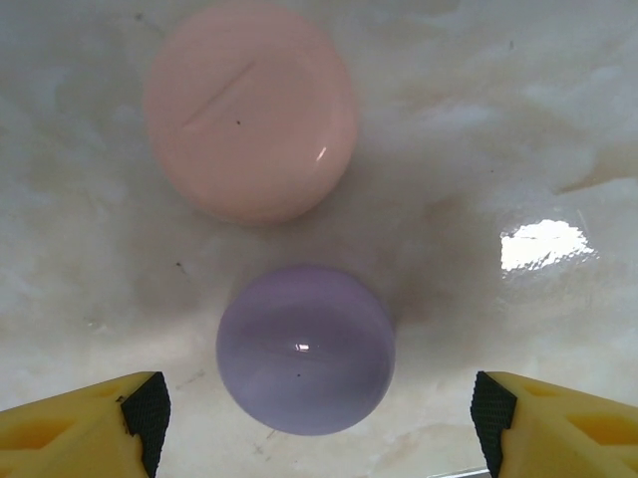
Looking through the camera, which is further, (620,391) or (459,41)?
(620,391)

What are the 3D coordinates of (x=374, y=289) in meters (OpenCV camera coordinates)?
(0.016, 0.013, 0.113)

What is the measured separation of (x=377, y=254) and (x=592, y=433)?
2.39 inches

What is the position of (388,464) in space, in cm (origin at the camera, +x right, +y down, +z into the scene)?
(2.3, 7.5, 13.1)

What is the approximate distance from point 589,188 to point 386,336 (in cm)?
6.4

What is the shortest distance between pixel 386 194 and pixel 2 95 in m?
0.109

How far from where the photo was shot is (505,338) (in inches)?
4.47

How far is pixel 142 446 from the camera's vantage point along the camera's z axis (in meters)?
0.082

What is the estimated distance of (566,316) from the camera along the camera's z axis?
110mm

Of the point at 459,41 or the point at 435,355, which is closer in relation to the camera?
the point at 459,41

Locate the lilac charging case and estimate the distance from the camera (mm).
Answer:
(305, 349), 99 mm

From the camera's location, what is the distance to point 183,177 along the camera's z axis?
8.9cm

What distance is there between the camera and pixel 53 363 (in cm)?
13.3

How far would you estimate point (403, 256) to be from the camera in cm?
10.9

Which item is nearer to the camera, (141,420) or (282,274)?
(141,420)

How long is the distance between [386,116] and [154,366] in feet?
0.351

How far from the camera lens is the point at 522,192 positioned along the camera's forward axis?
10.1cm

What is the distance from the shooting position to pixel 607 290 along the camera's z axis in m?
0.106
